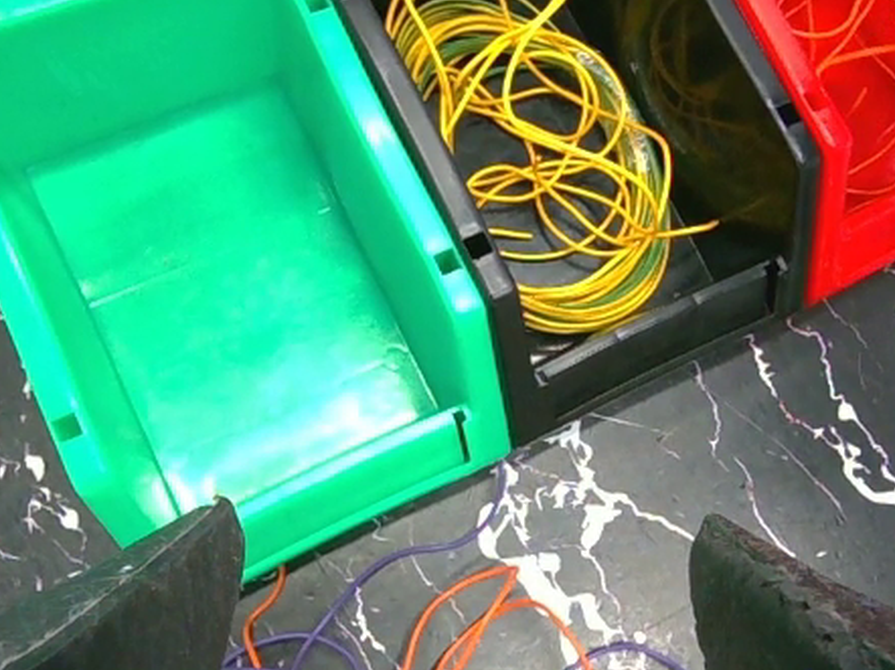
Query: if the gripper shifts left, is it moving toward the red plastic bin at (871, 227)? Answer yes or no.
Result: No.
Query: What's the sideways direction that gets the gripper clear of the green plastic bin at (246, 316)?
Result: Right.
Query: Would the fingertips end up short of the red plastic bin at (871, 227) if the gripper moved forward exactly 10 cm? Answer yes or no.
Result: Yes.
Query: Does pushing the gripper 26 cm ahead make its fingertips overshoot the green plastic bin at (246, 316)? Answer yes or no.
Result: Yes.
